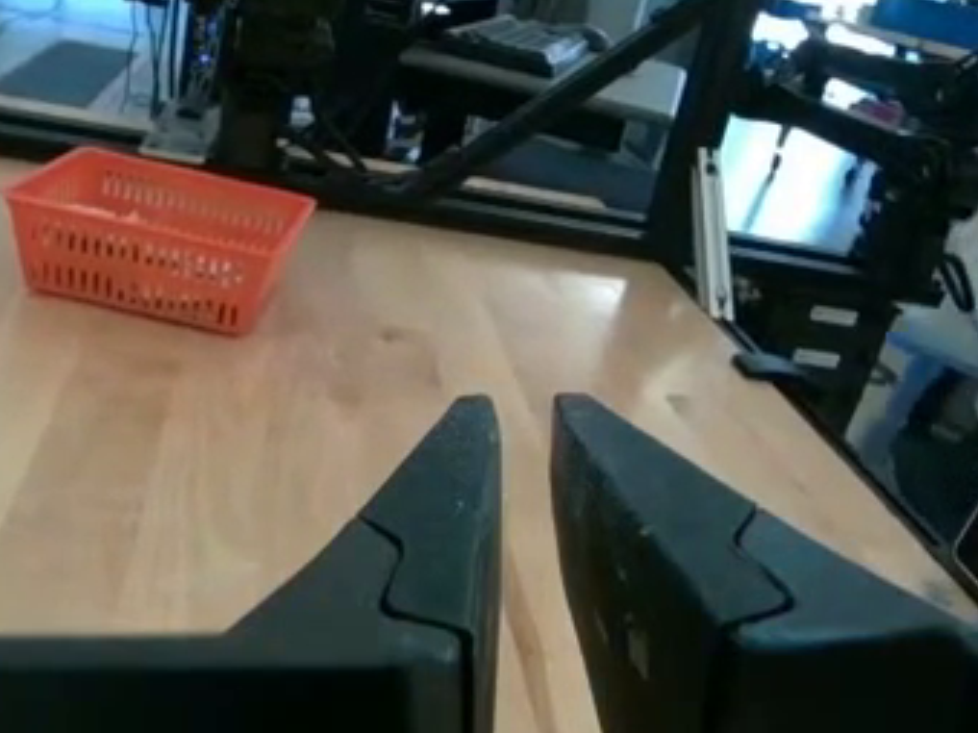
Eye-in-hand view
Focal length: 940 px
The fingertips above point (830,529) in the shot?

yes

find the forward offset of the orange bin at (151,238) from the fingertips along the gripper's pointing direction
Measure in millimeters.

360

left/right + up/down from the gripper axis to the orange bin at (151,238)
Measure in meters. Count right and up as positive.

(-0.156, -0.098)

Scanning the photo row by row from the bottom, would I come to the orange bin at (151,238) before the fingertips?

no

